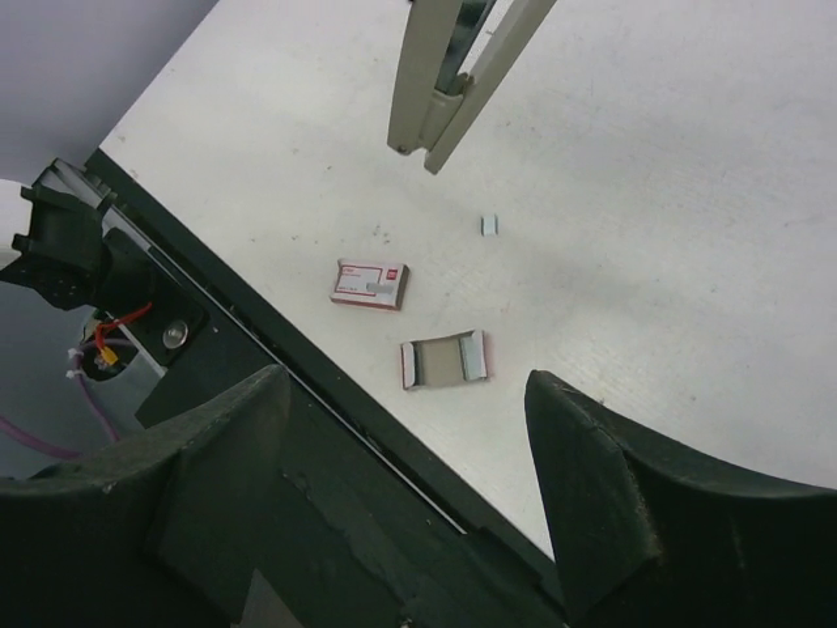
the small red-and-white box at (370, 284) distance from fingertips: 31 cm
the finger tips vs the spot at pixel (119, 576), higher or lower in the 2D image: higher
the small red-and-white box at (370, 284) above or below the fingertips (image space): above
